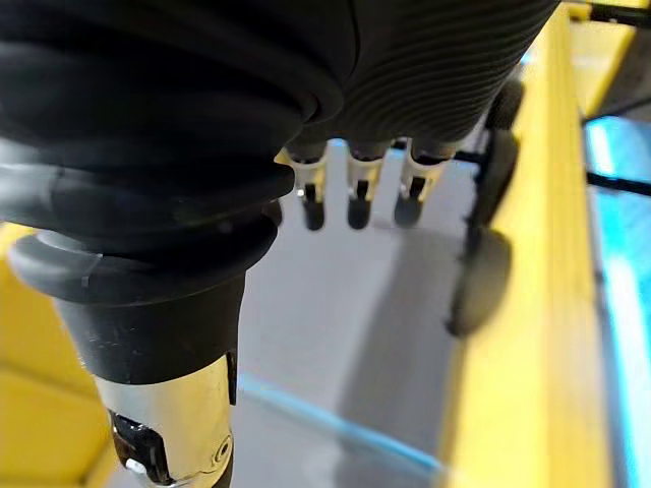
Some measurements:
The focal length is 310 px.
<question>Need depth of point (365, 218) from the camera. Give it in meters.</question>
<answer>0.172 meters.</answer>
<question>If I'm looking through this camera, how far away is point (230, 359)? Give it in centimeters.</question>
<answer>7.7 centimeters.</answer>
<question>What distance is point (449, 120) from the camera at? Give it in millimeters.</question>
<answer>70 millimeters.</answer>
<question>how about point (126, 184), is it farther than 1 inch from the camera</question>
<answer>Yep.</answer>
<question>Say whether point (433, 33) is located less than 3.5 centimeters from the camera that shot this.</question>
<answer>Nope.</answer>
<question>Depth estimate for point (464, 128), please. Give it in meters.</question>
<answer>0.075 meters.</answer>
